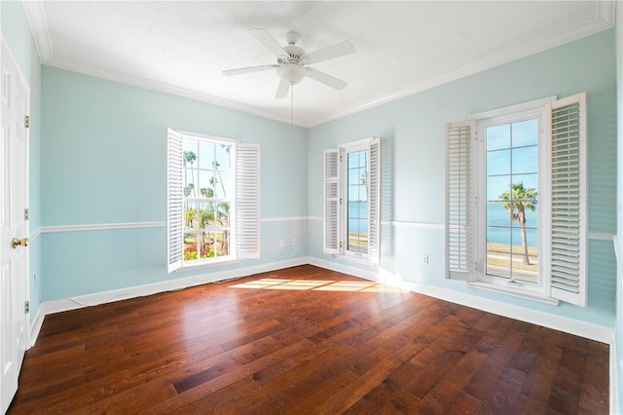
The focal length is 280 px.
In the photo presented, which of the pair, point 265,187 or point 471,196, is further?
point 265,187

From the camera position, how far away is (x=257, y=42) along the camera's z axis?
2.62 m

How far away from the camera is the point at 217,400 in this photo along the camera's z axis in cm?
165

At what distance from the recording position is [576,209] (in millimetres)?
2332

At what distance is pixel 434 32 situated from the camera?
2467 mm

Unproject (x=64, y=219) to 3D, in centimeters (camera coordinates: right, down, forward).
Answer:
(-265, 13, 296)

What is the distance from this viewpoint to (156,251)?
3.57 meters

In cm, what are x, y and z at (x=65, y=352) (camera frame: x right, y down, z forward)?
(-194, 114, 218)

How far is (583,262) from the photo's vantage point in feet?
7.47

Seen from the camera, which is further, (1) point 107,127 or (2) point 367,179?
(2) point 367,179

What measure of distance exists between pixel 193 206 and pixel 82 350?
2.13 m

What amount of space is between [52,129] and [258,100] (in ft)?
7.92

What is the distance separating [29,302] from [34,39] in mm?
2302

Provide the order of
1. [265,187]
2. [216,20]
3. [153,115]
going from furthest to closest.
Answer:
1. [265,187]
2. [153,115]
3. [216,20]

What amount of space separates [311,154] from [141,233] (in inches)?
119

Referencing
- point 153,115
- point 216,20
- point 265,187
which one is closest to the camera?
point 216,20

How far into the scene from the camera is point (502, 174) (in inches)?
115

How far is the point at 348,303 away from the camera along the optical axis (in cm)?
322

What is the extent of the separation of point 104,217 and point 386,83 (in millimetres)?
3779

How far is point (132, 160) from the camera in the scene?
11.1 feet

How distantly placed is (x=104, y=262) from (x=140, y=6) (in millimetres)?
2676

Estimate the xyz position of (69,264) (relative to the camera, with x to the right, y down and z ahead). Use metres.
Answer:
(-2.63, 0.62, 3.01)

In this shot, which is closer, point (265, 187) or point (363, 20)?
point (363, 20)
